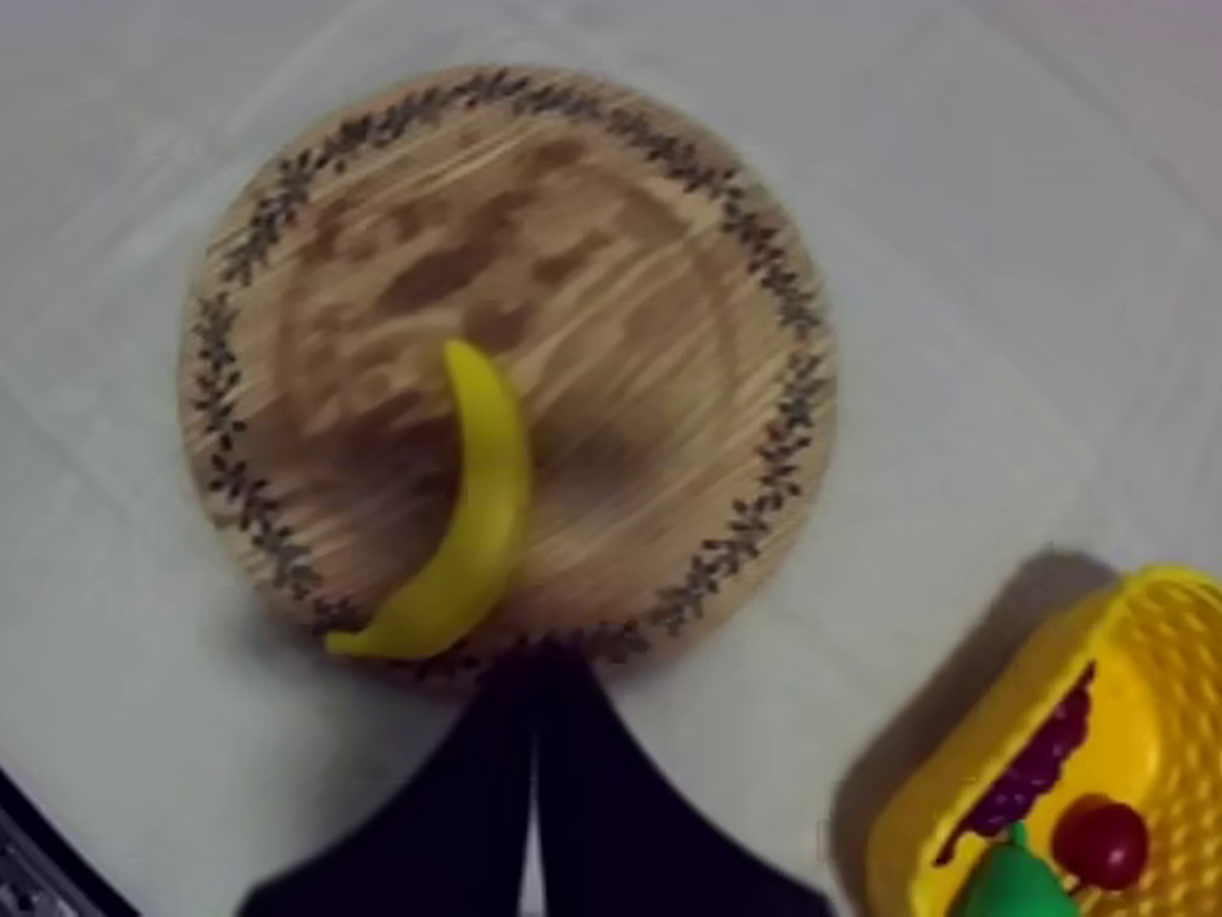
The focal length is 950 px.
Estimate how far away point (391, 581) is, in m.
0.401
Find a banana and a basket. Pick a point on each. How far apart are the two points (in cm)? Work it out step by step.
Banana: at (469, 498), depth ≈ 38.0 cm
Basket: at (1215, 659), depth ≈ 37.2 cm
Difference in the image plane ≈ 36.0 cm
Depth difference = 38.0 − 37.2 = 0.8 cm
Total distance = √(difference in the image plane² + depth difference²) = √(36.0² + 0.8²) = 36.0 cm
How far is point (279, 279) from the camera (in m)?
0.420
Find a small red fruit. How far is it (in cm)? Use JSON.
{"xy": [1101, 840], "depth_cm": 38.6}
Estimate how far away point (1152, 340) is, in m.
0.465
